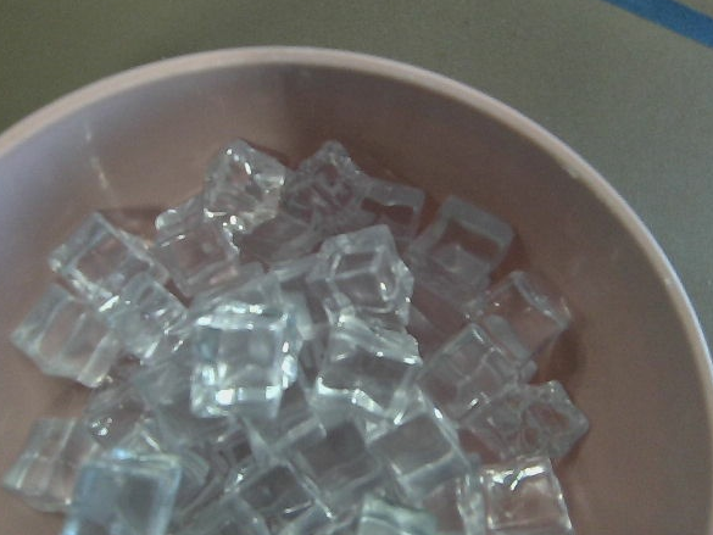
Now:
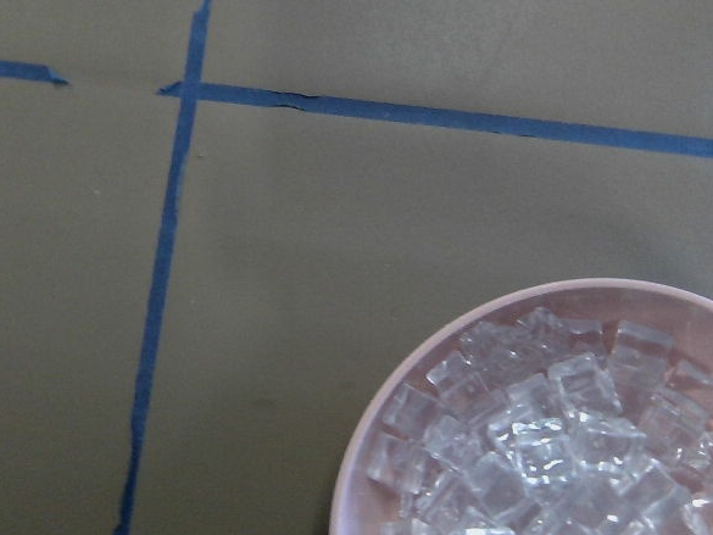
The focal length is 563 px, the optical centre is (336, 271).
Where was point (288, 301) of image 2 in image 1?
[10, 79]
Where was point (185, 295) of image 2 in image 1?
out of view
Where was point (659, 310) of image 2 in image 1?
[493, 166]
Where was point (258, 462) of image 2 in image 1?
out of view
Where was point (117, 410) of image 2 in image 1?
out of view
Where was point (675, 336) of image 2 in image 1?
[517, 232]
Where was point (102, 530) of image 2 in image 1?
out of view
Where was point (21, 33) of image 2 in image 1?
out of view
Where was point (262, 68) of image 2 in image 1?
out of view
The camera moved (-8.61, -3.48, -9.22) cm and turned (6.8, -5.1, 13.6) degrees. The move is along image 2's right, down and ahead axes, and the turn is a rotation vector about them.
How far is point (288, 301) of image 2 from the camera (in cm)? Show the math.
Match in image 1: (10, 79)
Lens distortion: small
With the camera's turn undone = (10, 79) rotated by (-6.8, 5.1, -13.6) degrees = (55, 227)
Shift in x = 55 - 288 = -233 px
Pixels from centre = 55 - 336 = -281 px
Depth = (focal length · move right - pixels from centre · move ahead) / shift = (563 · (-8.61) - (-281) · (-9.22)) / (-233) = (-4847.43 - 2590.82) / (-233) = -7438.25 / (-233) = 31.9 cm
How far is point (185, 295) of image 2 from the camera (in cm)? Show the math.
Match in image 1: out of view, so can't triangulate
Depth ≈ 32.4 cm
